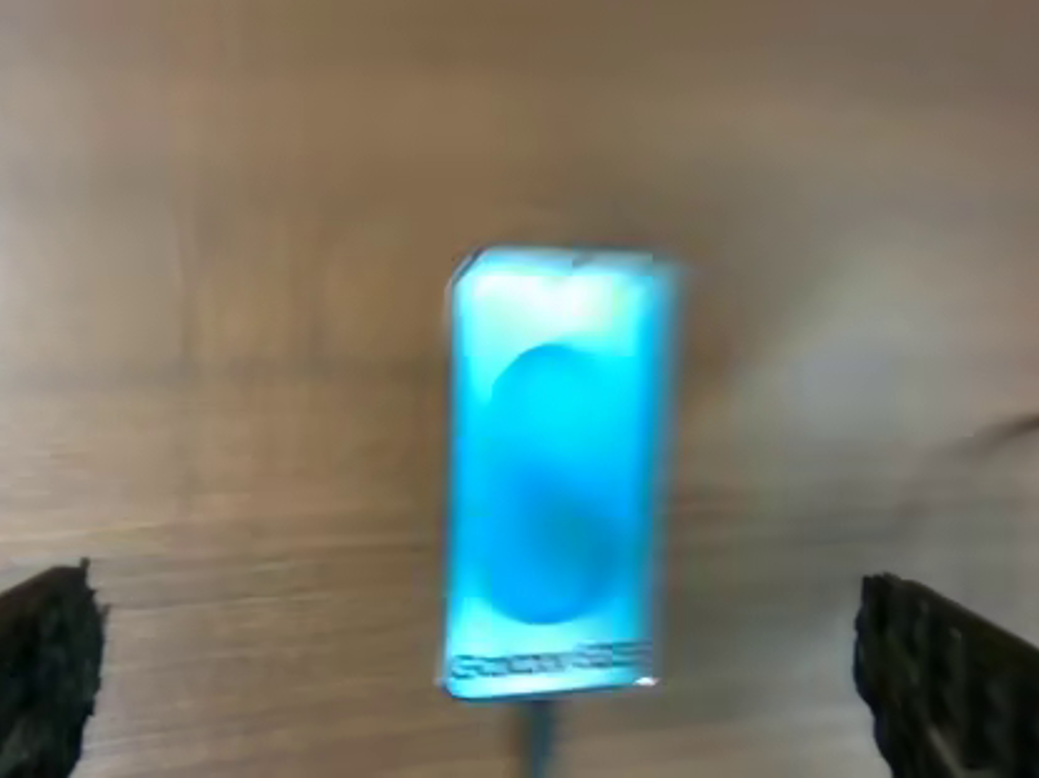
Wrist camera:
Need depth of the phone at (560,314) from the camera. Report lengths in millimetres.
The phone at (560,314) appears at a camera distance of 265 mm.
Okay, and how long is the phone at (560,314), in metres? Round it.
A ruler laid along the phone at (560,314) would read about 0.15 m.
